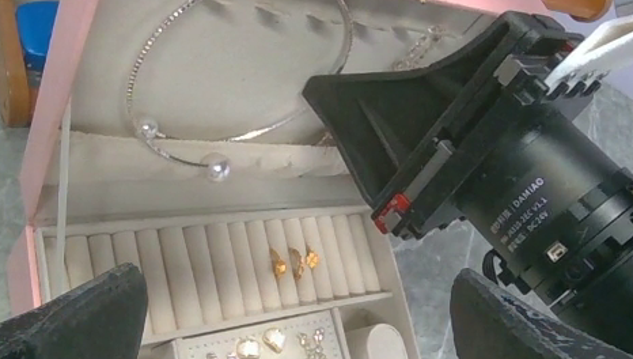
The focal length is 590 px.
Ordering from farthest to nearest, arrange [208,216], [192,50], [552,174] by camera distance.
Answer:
[208,216], [192,50], [552,174]

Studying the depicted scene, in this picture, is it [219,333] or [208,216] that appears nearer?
[219,333]

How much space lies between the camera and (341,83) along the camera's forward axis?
0.926 ft

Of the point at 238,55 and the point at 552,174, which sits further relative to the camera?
the point at 238,55

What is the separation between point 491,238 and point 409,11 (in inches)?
4.46

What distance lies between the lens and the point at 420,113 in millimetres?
257

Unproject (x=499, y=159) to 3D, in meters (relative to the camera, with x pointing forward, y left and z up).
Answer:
(0.221, -0.069, 0.007)

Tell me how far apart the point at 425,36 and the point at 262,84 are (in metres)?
0.086

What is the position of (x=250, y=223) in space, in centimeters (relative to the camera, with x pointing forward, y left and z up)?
(36.9, 4.1, -2.8)

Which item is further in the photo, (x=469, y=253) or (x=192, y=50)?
(x=469, y=253)

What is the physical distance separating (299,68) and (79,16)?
0.376ft

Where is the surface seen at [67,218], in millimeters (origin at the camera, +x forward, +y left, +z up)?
(295, 125, -20)

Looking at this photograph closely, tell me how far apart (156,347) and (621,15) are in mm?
259

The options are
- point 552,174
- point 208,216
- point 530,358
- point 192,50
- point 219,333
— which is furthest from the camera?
point 208,216

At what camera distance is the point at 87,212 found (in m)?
0.302

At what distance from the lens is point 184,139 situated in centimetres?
29.8

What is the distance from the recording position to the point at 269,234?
0.374 meters

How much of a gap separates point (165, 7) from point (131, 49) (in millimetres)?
25

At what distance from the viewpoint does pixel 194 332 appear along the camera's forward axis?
314 mm

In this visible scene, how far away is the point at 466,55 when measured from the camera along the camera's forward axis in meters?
0.228

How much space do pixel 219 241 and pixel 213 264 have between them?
1.5cm

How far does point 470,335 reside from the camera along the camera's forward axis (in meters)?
0.127

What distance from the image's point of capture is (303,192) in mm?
380
